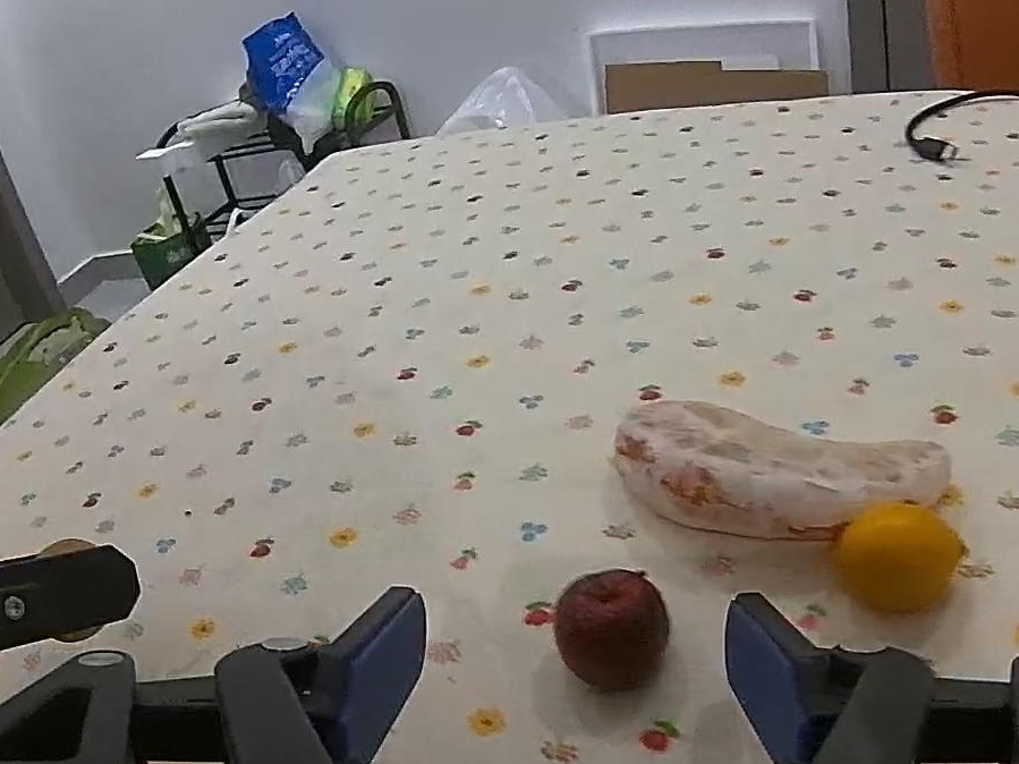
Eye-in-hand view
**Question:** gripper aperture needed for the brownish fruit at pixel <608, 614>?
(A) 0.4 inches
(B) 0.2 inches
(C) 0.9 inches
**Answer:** C

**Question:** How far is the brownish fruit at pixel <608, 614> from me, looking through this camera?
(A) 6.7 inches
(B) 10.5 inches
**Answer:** A

